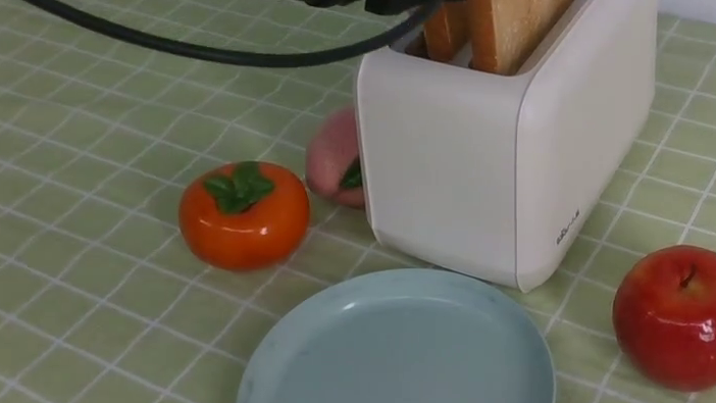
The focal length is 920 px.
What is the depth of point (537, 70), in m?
0.51
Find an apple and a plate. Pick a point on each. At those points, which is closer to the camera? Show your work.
Apple: at (684, 298), depth ≈ 50.8 cm
Plate: at (399, 380), depth ≈ 56.4 cm
Compare the depths: 50.8 < 56.4
Answer: apple
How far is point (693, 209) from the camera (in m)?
0.66
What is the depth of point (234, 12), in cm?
96.5
